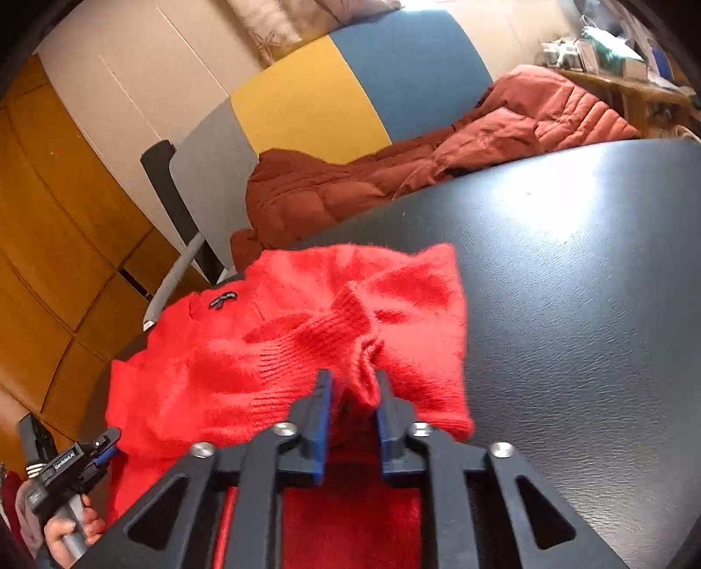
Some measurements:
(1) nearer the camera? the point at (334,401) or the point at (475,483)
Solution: the point at (475,483)
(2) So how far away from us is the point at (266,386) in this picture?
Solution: 14.7 centimetres
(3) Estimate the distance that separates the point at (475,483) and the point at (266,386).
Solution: 12.1 centimetres
